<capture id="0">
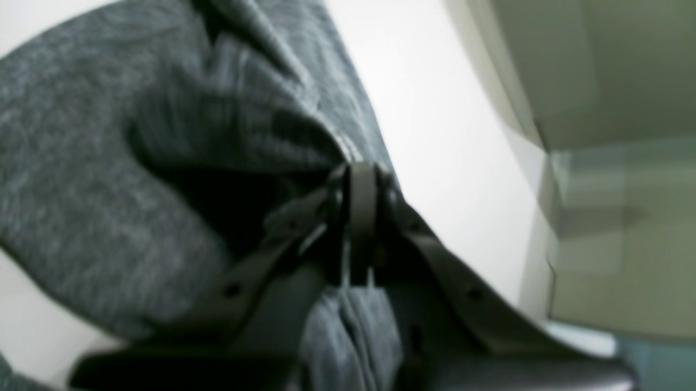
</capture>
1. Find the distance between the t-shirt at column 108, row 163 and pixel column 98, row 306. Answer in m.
0.062
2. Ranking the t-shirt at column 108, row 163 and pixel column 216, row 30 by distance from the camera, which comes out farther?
pixel column 216, row 30
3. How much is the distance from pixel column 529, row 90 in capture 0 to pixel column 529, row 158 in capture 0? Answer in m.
0.120
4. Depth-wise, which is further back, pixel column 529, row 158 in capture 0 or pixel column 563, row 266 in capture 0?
pixel column 563, row 266 in capture 0
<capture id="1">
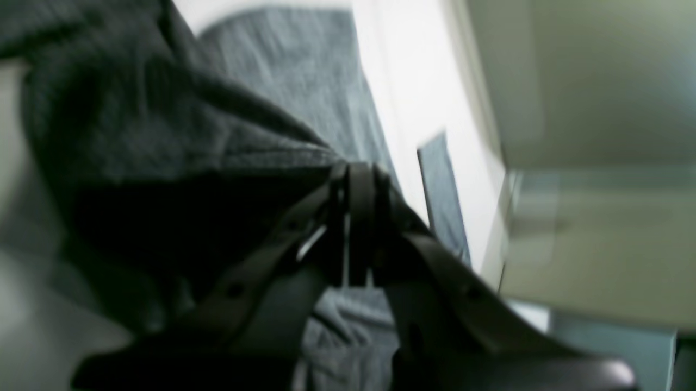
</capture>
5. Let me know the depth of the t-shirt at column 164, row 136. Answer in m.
0.187
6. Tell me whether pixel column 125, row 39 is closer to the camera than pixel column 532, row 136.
Yes
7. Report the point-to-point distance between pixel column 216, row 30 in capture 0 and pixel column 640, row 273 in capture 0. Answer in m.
0.699
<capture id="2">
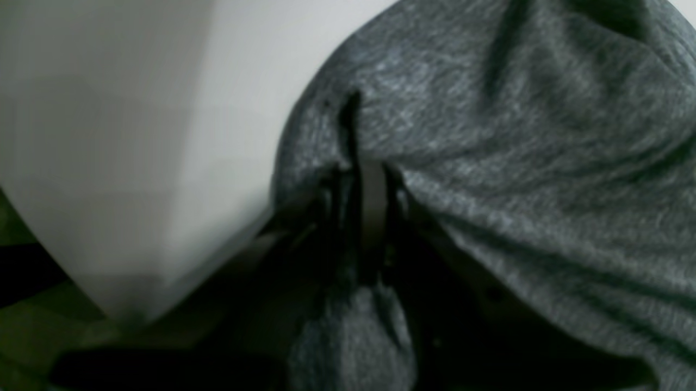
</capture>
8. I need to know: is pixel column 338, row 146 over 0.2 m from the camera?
No
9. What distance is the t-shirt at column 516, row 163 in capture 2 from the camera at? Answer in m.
0.119
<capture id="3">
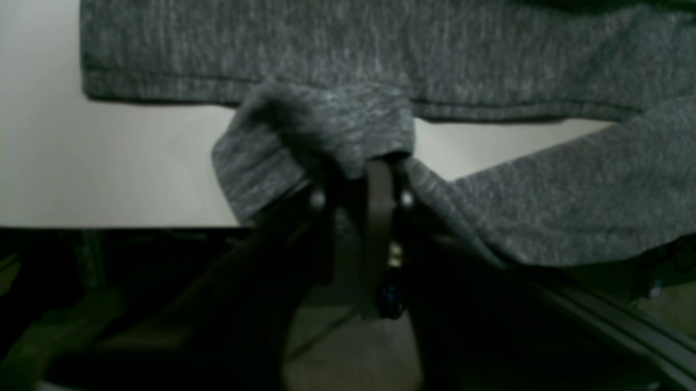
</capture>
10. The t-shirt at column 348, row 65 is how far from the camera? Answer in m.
0.121
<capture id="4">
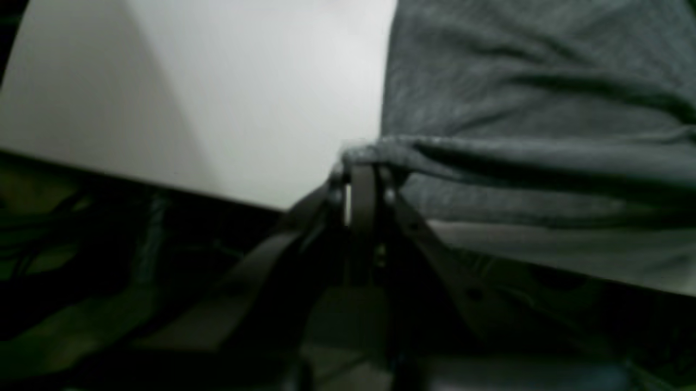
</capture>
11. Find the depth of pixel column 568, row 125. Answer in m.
0.230
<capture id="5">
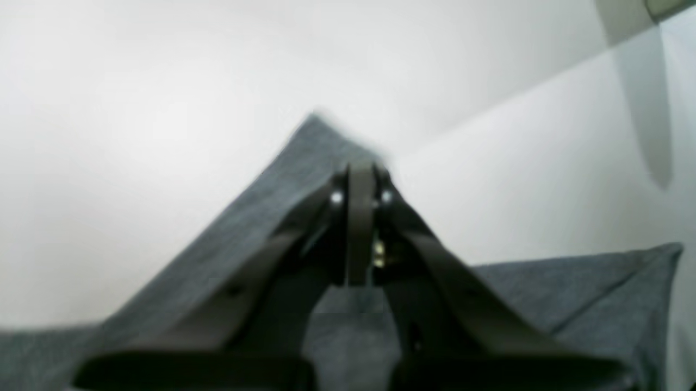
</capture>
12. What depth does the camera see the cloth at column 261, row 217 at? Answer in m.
0.148
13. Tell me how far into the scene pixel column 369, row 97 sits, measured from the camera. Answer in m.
0.178
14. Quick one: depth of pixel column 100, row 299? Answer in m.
0.121
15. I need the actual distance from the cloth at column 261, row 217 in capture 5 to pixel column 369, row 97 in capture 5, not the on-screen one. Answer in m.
0.095
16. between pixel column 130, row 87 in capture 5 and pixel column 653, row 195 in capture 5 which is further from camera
pixel column 653, row 195 in capture 5
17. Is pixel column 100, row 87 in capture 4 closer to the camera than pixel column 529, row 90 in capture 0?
Yes
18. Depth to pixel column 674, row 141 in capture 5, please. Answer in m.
0.273
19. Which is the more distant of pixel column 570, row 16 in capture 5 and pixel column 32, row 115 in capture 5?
pixel column 570, row 16 in capture 5
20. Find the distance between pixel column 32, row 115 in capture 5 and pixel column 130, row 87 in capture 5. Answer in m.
0.039
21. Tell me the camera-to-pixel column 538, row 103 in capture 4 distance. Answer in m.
0.227
